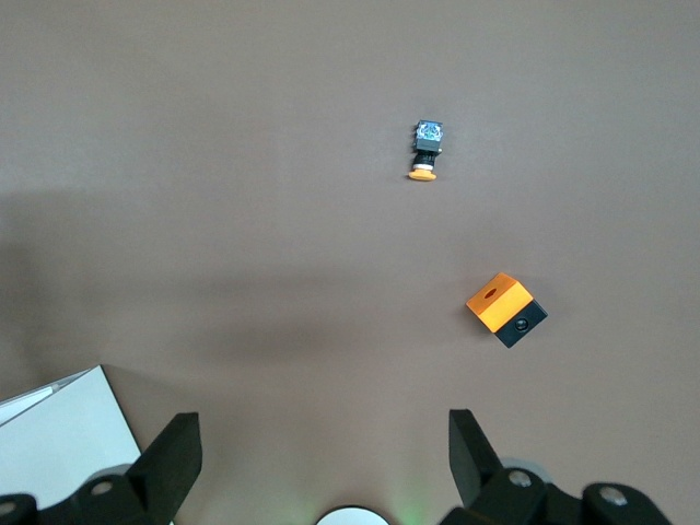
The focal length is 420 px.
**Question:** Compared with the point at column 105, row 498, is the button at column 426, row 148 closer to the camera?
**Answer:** No.

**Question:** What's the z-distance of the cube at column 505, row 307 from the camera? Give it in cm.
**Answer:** 57.1 cm.

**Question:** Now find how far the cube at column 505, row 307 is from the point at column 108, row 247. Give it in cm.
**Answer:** 59.6 cm.

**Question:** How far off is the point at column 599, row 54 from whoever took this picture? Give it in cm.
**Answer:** 58.4 cm.

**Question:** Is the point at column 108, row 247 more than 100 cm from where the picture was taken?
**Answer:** No.

